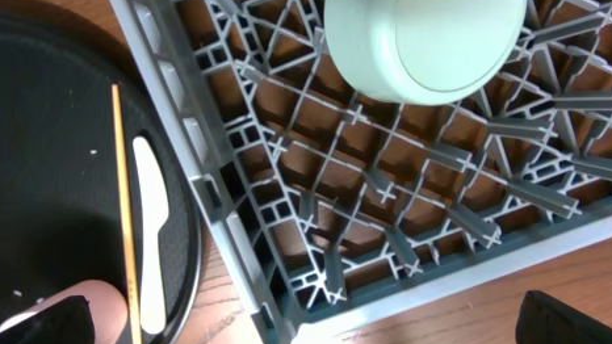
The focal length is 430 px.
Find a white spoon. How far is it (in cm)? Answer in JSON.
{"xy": [151, 180], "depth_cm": 35.8}
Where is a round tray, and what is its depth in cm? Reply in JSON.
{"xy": [3, 173], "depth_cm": 36.7}
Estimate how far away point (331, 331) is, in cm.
35.2
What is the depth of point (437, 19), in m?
0.221
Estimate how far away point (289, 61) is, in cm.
33.6
